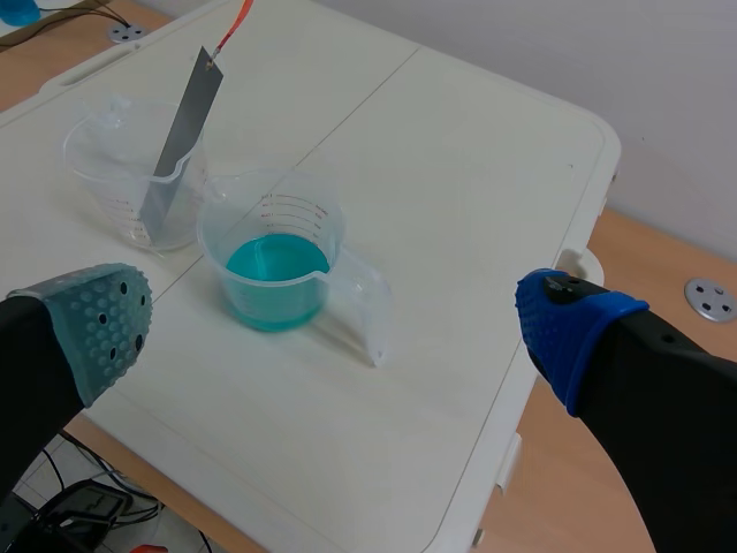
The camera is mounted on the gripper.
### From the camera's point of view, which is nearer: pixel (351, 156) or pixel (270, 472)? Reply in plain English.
Of pixel (351, 156) and pixel (270, 472), the shallower in depth is pixel (270, 472).

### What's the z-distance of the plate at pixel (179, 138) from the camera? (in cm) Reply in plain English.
From the viewpoint of this photo, the plate at pixel (179, 138) is 32.4 centimetres away.

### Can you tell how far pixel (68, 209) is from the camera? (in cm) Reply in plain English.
The distance from the camera to pixel (68, 209) comes out to 38.5 centimetres.

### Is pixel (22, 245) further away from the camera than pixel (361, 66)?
no

